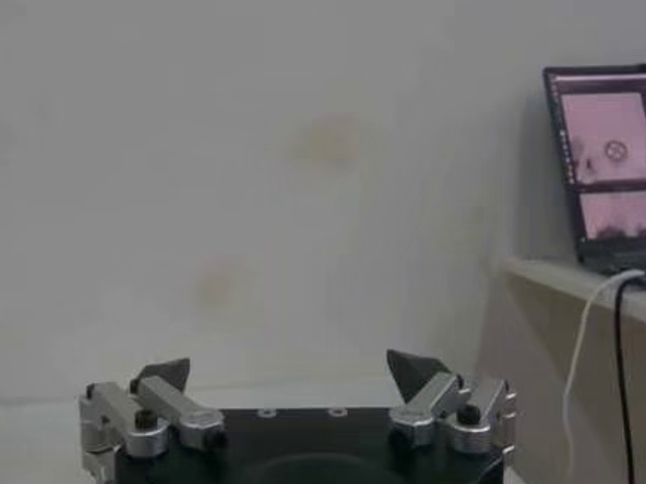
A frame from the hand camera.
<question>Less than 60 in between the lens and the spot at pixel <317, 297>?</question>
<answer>Yes</answer>
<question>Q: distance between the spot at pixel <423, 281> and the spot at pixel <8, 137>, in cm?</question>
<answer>57.7 cm</answer>
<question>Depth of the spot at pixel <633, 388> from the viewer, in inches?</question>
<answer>30.1 in</answer>
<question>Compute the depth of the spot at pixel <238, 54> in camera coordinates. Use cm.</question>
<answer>61.3 cm</answer>
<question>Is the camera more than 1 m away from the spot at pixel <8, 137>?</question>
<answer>No</answer>
